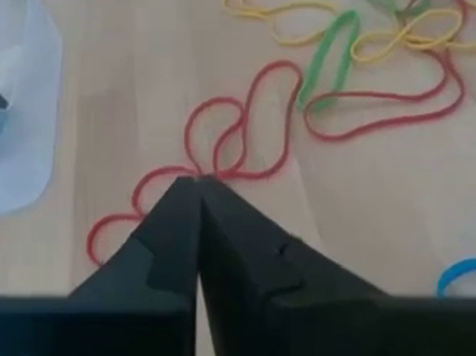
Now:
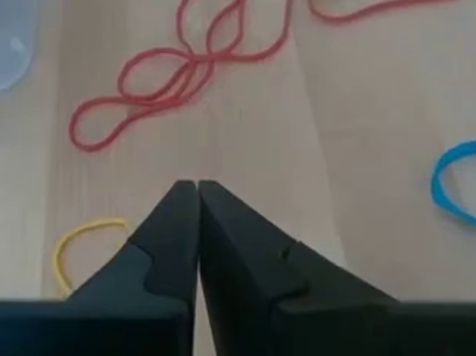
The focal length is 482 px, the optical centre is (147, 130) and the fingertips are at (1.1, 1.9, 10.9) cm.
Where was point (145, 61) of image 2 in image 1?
[156, 178]
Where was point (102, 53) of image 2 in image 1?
[116, 171]
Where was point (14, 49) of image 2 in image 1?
[33, 171]
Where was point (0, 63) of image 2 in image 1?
[20, 184]
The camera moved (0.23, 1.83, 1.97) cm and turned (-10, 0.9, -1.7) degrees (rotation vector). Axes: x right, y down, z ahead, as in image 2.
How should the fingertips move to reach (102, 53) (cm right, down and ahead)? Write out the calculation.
In image 1: (116, 171)
Lens distortion: small
With the camera's turn undone = (116, 171) rotated by (10, -0.9, 1.7) degrees = (108, 86)
Disparity in y = 86 - 53 = 33 px
Pixels from centre = 86 - 130 = -44 px
Depth = (focal length * move down - pixels from centre * move ahead) / disparity = (482 * 1.83 - (-44) * 1.97) / 33 = (882.06 - (-86.68)) / 33 = 968.74 / 33 = 29.4 cm
Right of the camera = (x - centre x) * depth / focal length = (102 - 147) * 29.4 / 482 = -2.7 cm
Down from the camera = (y - centre y) * depth / focal length = (53 - 130) * 29.4 / 482 = -4.7 cm
Offset = (right, down, depth) - fingertips = (-2.7, -4.7, 29.4) - (1.1, 1.9, 10.9) = (-3.8, -6.6, 18.5) cm
Between the fingers? no
